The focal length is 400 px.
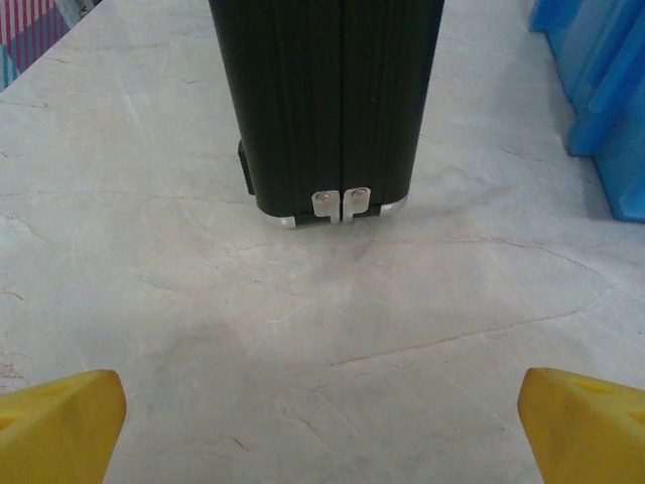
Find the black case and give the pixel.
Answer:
(328, 101)

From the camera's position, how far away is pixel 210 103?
0.823ft

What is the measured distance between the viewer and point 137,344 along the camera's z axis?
0.501 feet

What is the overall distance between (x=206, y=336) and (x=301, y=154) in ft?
0.258

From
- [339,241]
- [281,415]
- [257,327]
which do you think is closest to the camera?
[281,415]

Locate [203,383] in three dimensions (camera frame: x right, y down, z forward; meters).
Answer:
(-0.041, 0.051, 0.143)

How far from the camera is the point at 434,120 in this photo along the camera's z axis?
23.1 cm

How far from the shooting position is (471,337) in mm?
149

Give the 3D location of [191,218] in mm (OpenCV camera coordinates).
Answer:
(-61, -12, 192)

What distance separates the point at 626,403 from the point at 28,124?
313mm

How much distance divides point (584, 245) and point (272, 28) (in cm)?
15.7

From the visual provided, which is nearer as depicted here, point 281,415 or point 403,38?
point 403,38

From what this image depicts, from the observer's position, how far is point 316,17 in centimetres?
10.1

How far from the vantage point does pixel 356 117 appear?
0.416 feet

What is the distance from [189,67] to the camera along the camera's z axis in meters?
0.280

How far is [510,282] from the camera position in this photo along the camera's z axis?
16.2 cm

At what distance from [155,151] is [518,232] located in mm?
194

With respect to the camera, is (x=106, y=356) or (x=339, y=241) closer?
(x=106, y=356)
